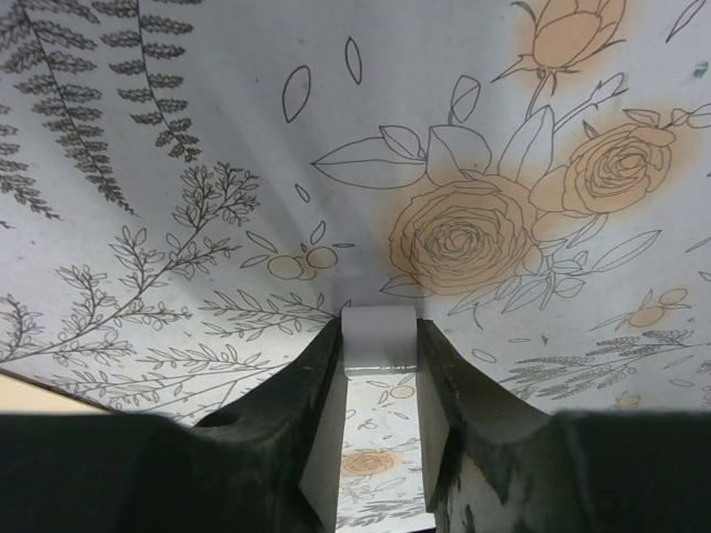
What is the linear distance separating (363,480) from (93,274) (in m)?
0.17

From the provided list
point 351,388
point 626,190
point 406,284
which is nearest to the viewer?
point 626,190

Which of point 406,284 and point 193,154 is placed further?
point 406,284

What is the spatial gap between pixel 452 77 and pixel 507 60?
1.1cm

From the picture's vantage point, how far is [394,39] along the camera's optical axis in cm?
9.1

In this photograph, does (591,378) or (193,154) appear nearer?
(193,154)

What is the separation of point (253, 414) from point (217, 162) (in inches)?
2.29

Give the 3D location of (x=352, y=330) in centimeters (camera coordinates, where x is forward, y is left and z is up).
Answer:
(14.0, 0.1, -1.9)

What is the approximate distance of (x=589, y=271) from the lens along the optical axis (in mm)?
138

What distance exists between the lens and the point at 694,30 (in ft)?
0.30

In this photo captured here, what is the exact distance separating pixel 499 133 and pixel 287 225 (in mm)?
55

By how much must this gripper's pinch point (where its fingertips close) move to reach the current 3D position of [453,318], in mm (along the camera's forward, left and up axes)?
(2, -23, 4)

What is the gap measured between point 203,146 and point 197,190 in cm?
1.2

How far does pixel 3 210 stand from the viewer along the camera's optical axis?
11.6cm

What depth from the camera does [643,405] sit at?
19.8cm

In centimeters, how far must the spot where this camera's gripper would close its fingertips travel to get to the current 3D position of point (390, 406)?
5.3

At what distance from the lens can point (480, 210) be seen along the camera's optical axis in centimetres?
12.1

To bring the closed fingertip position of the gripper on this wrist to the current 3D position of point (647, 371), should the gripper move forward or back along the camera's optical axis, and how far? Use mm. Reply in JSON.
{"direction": "forward", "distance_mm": 30}

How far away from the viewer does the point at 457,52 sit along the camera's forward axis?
9.3 cm

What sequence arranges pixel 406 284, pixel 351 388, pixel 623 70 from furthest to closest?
pixel 351 388 → pixel 406 284 → pixel 623 70

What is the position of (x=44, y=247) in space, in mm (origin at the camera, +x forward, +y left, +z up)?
(125, 78, 5)

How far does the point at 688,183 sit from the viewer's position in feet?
0.38

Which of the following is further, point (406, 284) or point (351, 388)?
point (351, 388)

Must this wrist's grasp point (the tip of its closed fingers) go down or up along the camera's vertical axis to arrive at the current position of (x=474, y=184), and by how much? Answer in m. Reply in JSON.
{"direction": "up", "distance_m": 0.040}

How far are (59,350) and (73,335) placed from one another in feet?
0.03

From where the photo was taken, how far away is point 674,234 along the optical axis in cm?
12.9

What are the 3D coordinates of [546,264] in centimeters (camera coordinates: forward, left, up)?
(13.5, -5.5, 0.0)
